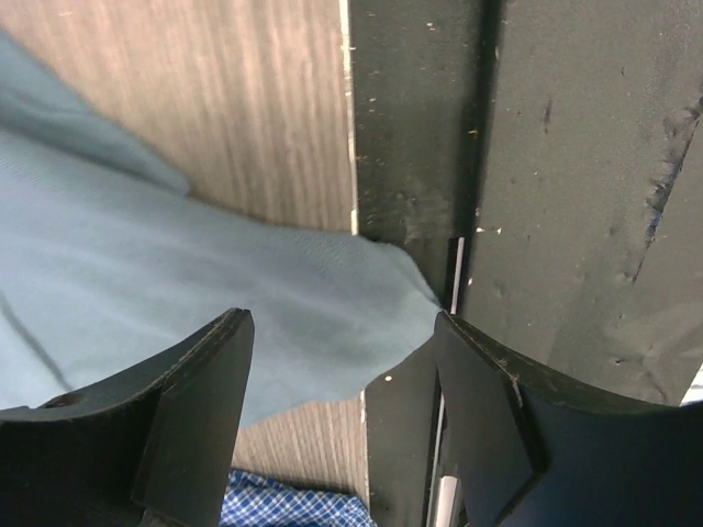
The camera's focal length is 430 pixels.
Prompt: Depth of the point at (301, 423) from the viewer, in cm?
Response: 21.7cm.

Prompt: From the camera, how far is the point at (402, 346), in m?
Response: 0.185m.

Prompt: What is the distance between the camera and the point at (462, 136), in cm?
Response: 15.2cm.

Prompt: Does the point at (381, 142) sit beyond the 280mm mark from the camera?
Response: No.

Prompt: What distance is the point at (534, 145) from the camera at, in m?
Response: 0.134m.

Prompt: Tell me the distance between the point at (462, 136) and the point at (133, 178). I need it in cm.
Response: 11.5cm.

